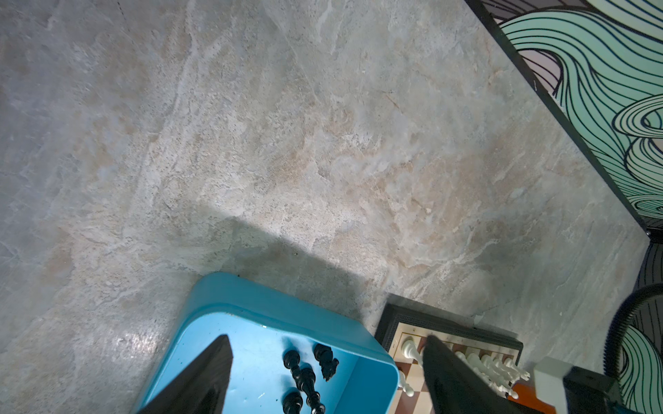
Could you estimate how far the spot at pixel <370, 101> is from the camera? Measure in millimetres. 227mm
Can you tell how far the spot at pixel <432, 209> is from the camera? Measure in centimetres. 27.7cm
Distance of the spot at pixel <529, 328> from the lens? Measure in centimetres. 40.1cm
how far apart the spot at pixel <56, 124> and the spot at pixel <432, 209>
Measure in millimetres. 325mm
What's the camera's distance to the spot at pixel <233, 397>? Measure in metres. 0.207m
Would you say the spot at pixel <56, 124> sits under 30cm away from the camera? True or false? True
